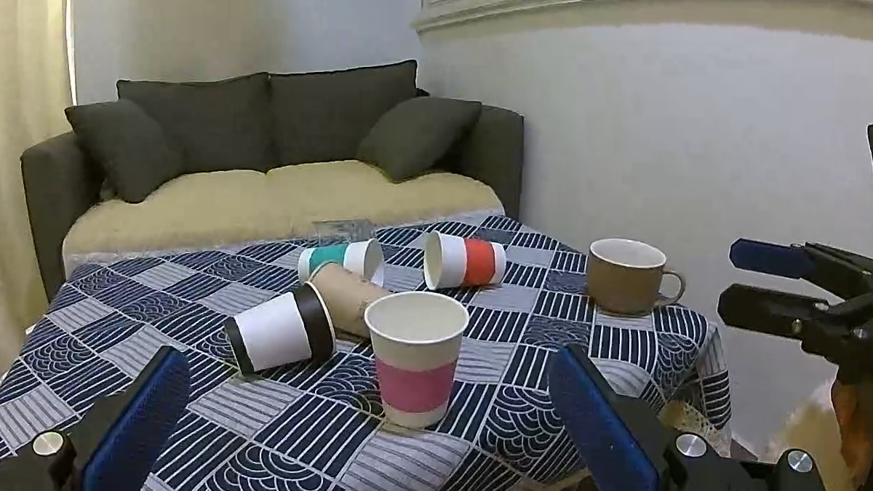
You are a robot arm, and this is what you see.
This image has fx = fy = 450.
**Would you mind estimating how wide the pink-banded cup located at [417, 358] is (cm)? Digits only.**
6.2

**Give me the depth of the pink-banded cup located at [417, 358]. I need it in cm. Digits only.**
29.5

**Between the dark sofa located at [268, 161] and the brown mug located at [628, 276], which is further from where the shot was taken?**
dark sofa

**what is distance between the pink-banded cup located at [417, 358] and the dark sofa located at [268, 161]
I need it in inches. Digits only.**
51.0

